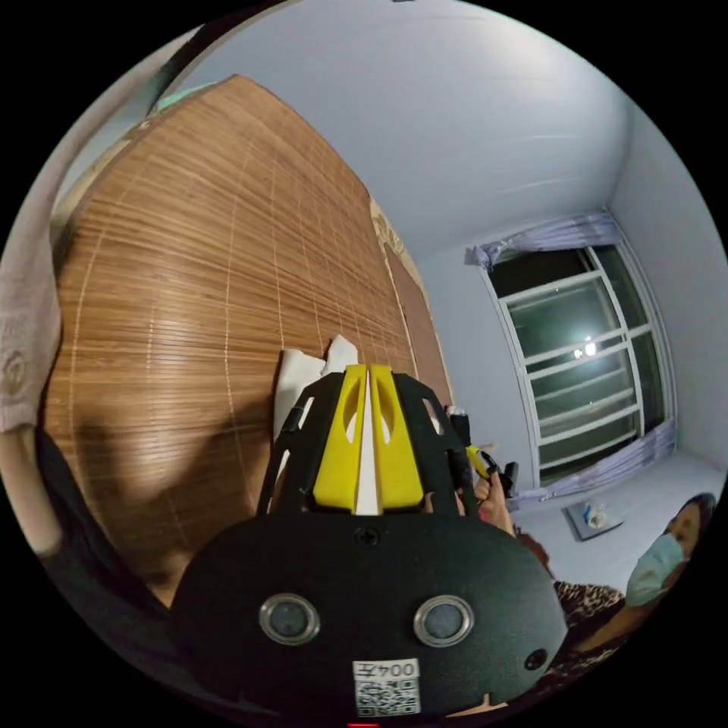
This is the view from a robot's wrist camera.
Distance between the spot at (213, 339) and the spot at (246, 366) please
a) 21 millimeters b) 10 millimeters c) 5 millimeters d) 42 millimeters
d
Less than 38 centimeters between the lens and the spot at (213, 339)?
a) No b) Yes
b
